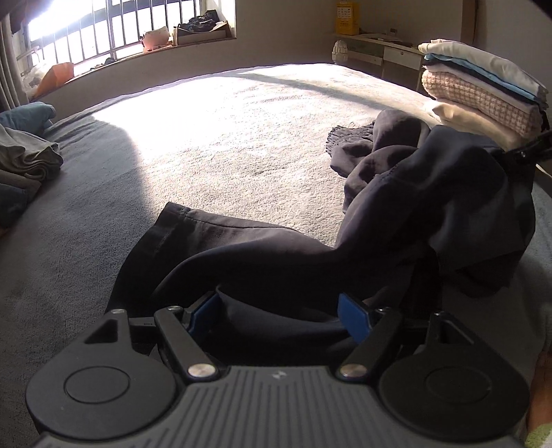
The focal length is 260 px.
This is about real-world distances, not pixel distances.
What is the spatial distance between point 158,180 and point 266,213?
0.156 m

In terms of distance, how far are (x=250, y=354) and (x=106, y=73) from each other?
177.0 centimetres

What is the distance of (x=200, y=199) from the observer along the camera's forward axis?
0.268 meters

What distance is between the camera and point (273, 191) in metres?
0.278

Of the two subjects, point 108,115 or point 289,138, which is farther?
point 108,115

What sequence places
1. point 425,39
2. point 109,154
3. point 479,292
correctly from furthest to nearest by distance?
1. point 425,39
2. point 109,154
3. point 479,292

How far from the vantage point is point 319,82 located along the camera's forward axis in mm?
674

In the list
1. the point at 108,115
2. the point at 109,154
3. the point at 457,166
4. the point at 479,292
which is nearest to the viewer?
the point at 457,166

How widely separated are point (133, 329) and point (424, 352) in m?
0.100

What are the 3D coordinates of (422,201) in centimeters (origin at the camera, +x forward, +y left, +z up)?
(15.2, -9.7, 2.2)

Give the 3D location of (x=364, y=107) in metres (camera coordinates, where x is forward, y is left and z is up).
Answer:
(0.517, -0.198, 0.293)

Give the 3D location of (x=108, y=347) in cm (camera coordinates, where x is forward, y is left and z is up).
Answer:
(6.1, 5.2, -3.4)

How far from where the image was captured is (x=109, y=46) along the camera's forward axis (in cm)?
144.3

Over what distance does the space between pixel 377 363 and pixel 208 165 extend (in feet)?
1.014

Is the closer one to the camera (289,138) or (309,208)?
(309,208)

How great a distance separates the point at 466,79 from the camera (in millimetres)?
362

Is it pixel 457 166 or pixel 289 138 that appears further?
pixel 289 138

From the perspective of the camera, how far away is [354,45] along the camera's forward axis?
1.363 meters

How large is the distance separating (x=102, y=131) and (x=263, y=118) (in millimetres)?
397

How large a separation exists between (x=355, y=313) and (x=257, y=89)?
658mm

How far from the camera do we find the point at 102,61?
1.475m

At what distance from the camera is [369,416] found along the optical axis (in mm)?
43

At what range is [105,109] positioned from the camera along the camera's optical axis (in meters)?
0.637
